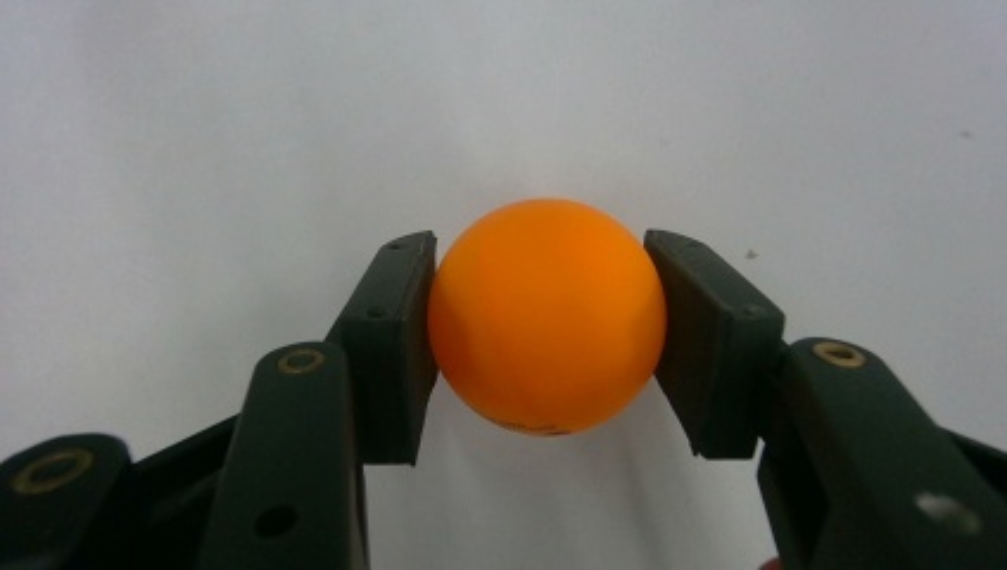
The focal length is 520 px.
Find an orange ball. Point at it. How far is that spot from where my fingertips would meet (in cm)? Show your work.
Where the fingertips would meet: pixel (543, 314), depth ≈ 11.2 cm
Orange ball: pixel (547, 298), depth ≈ 8.4 cm
Ahead = object depth − fingertip depth = 8.4 − 11.2 = -2.8 cm
Right of the fingertips ≈ -0.2 cm
Down from the fingertips ≈ -0.4 cm
Distance = √(ahead² + right² + down²) = √((-2.8)² + (-0.2)² + (-0.4)²) = 2.8 cm
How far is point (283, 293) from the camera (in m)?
0.131
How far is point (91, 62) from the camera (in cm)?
14.2
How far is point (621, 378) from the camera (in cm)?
8.5
